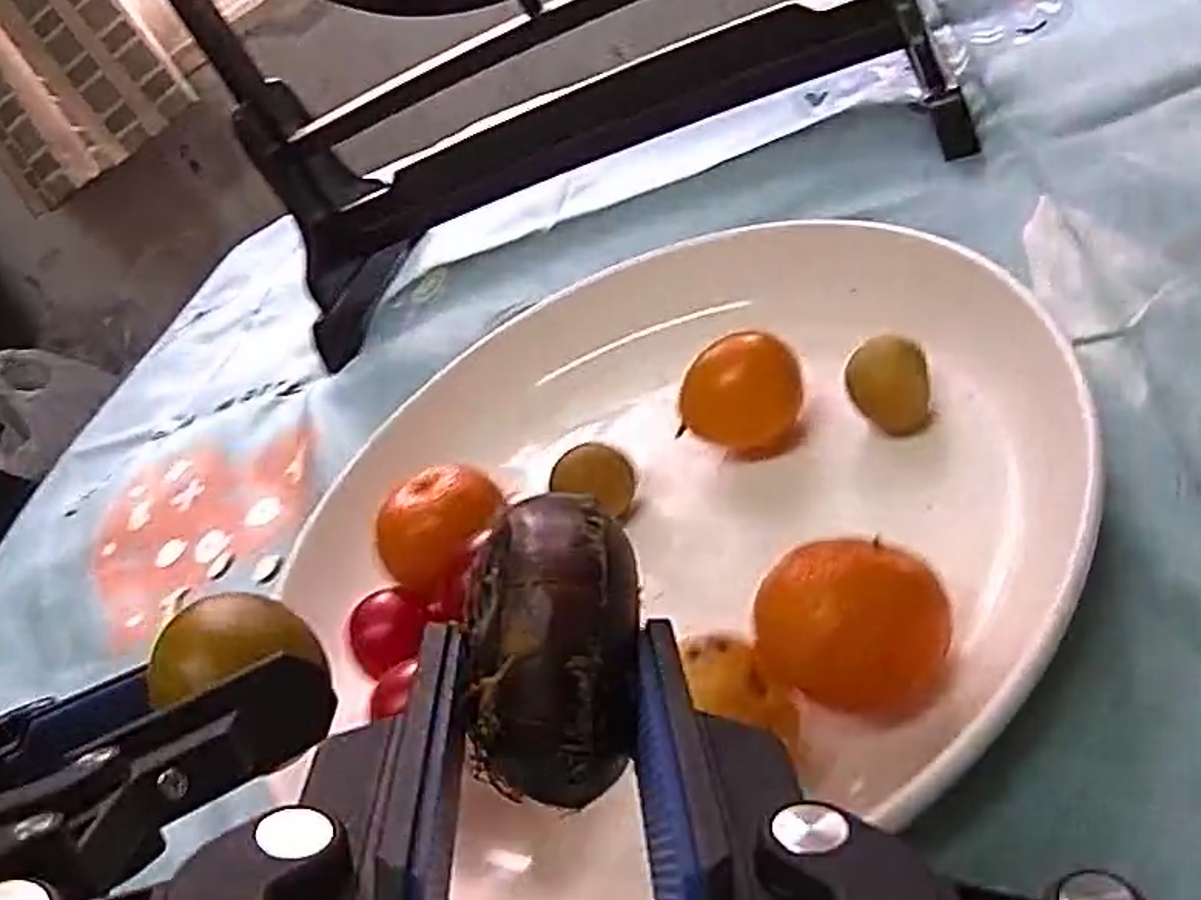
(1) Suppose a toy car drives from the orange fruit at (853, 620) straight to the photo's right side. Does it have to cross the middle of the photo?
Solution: No
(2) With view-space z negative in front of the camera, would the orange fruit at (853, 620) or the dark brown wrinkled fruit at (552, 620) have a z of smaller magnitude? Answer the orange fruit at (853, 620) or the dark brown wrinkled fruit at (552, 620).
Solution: The dark brown wrinkled fruit
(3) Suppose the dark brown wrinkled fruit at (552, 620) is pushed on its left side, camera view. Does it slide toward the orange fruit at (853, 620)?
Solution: Yes
